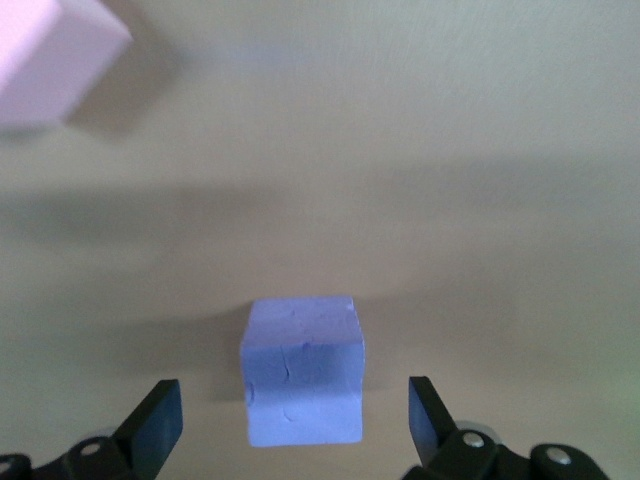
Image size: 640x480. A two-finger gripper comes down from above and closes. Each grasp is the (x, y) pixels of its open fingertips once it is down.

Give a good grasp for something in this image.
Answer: [[228, 362], [374, 360]]

